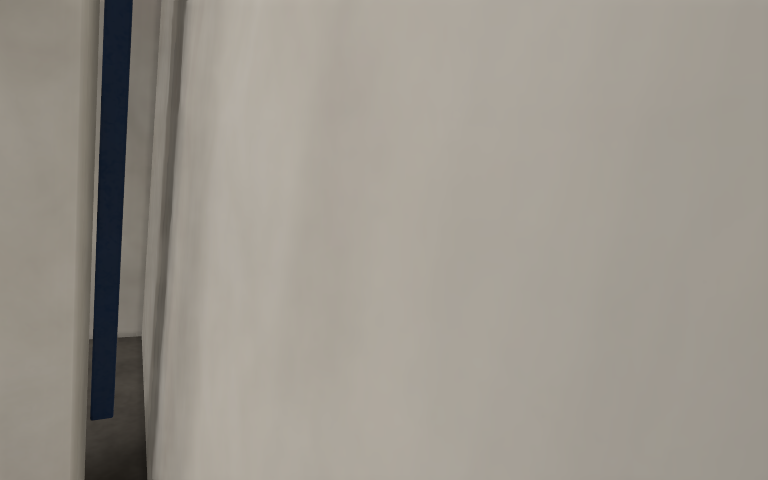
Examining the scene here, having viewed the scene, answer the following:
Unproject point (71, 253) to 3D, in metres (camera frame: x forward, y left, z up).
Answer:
(1.366, 0.968, -0.042)

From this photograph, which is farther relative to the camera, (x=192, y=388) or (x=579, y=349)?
(x=192, y=388)

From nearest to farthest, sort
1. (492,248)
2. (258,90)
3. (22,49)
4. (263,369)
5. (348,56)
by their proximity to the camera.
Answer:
(492,248), (348,56), (263,369), (258,90), (22,49)

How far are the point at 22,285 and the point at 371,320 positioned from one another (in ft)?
4.953

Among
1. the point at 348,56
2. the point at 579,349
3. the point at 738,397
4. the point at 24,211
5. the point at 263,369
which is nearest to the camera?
the point at 738,397

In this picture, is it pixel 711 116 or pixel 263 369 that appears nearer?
pixel 711 116

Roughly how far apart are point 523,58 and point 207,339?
76.9 cm

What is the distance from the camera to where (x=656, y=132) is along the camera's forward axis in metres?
0.131

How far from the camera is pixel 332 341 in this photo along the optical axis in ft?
1.070

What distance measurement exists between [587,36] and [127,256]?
3587mm

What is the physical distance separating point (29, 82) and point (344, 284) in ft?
4.555

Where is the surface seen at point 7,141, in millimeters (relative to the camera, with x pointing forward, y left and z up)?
(1224, 1046, 274)

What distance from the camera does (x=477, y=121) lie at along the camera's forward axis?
0.200 meters

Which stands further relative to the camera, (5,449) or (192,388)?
(5,449)

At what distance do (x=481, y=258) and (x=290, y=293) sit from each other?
10.18 inches

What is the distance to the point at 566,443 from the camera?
15.3cm

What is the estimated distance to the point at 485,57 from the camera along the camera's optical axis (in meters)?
0.197

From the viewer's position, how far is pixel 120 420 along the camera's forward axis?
96.05 inches

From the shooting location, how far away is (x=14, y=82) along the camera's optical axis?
1199mm

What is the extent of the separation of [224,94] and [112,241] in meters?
1.393

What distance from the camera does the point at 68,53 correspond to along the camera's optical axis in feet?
4.060

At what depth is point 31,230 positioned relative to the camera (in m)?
1.302

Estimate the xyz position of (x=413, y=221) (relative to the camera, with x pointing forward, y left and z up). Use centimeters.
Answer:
(24.1, -1.6, 1.0)
